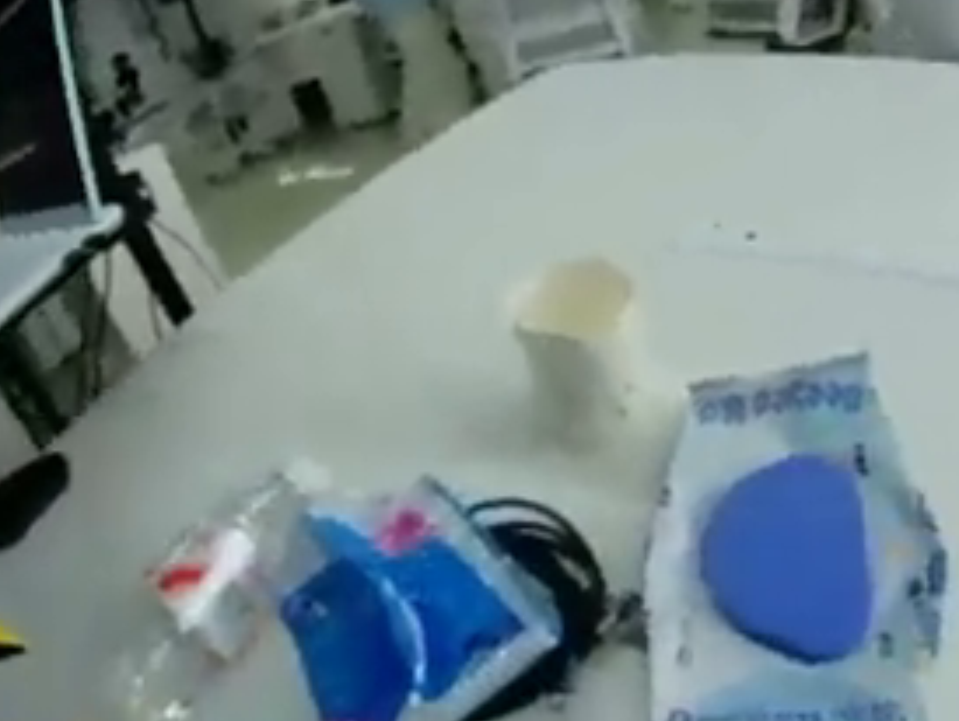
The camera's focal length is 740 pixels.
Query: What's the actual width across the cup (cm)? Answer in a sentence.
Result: I'd estimate 5.6 cm.
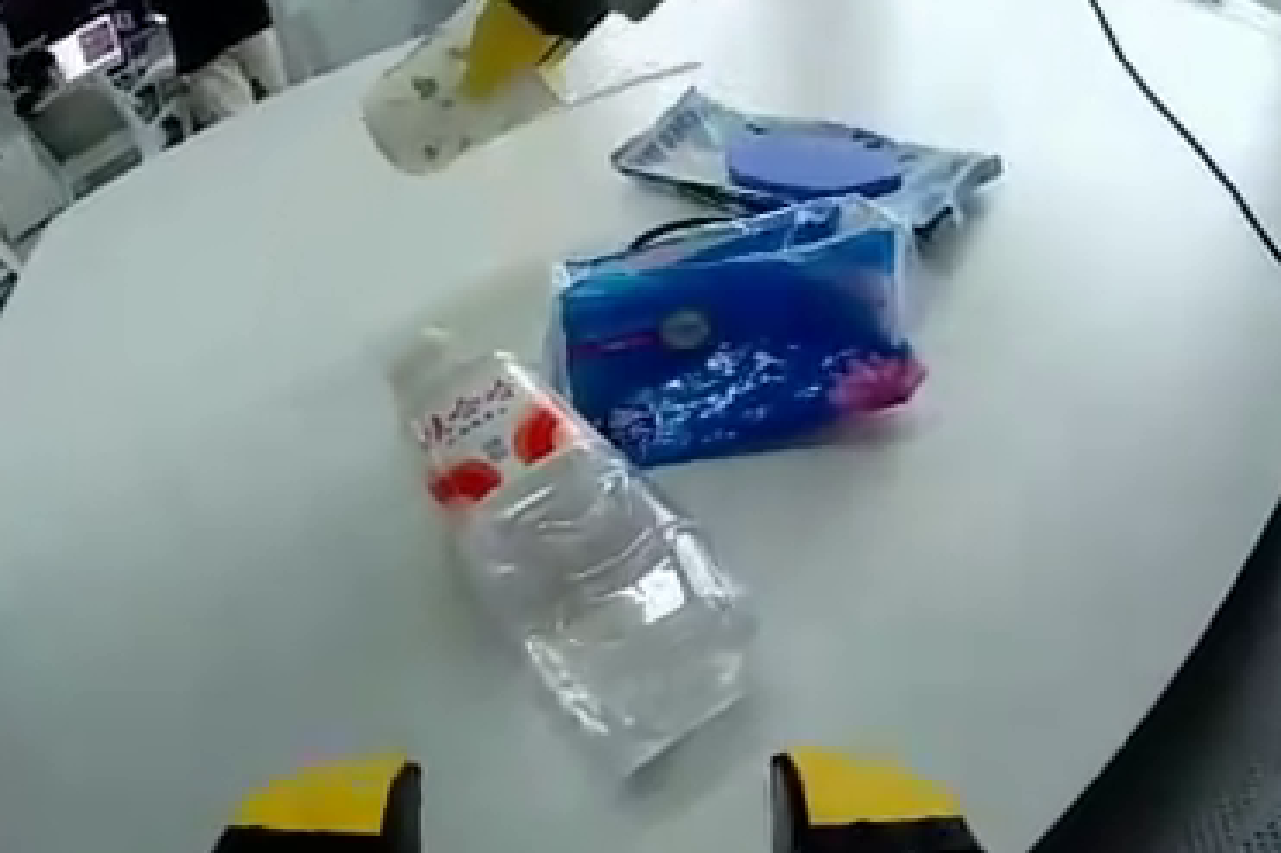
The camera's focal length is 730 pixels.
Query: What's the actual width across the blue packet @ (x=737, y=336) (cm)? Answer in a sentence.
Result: I'd estimate 13.0 cm.
